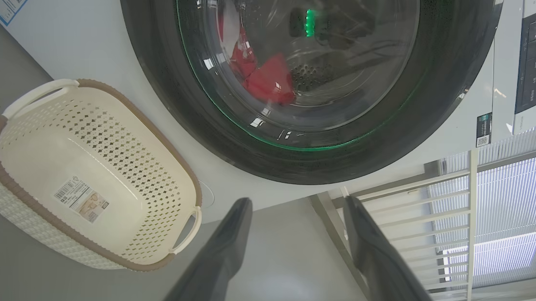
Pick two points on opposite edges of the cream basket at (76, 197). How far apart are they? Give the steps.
Actual span ~ 24.9 cm
Edges: (36, 239), (150, 122)
Apparent span = sqrt((150 - 36)**2 + (239 - 122)**2) = 163 px
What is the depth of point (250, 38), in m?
0.426
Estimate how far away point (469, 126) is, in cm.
40.8
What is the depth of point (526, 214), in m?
1.800
